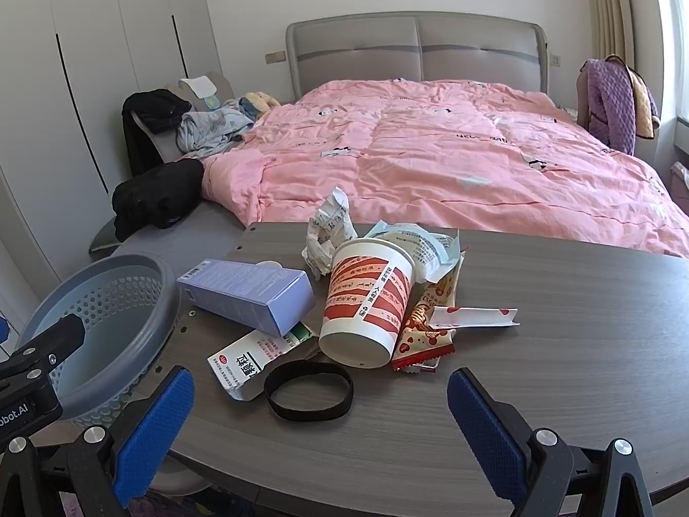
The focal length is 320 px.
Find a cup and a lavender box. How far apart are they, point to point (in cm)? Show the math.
Cup: pixel (371, 278), depth: about 22.1 cm
Lavender box: pixel (268, 299), depth: about 21.5 cm
Offset in the image plane: about 7.3 cm
Depth offset = 22.1 - 21.5 = 0.6 cm
Distance = sqrt(offset in the image plane^2 + depth offset^2) = sqrt(7.3^2 + 0.6^2) = 7.3 cm
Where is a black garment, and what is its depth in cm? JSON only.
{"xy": [165, 195], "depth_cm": 72.7}
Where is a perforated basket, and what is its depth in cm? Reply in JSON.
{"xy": [124, 297], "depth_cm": 42.5}
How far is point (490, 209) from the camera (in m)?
0.518
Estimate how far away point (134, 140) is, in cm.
133.0
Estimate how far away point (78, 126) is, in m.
1.087
